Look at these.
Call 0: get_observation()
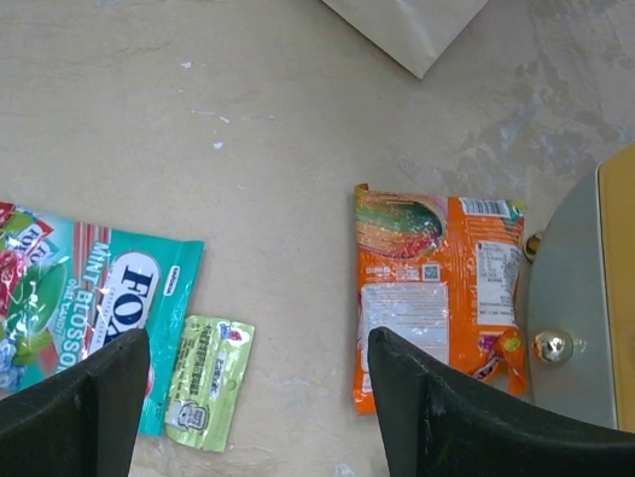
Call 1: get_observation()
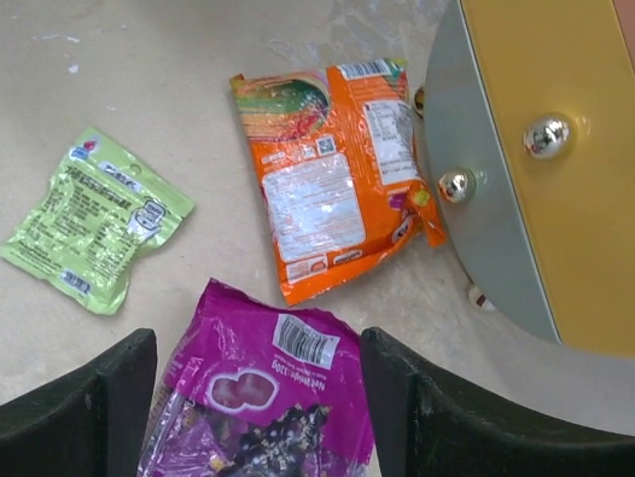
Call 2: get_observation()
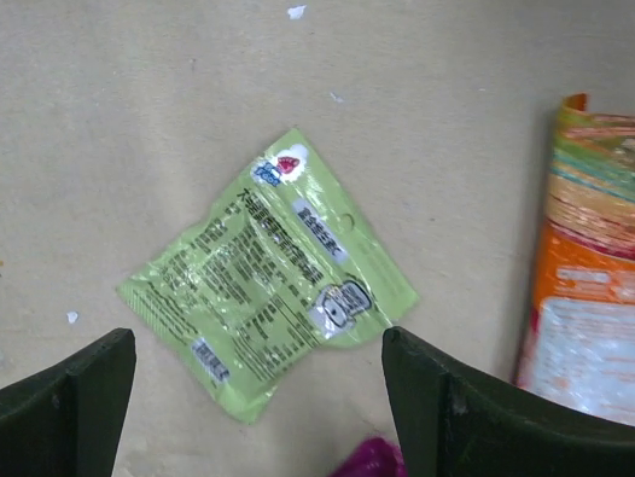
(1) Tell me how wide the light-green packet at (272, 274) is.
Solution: 10 centimeters
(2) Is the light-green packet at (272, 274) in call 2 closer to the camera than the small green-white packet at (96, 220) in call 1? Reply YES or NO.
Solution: YES
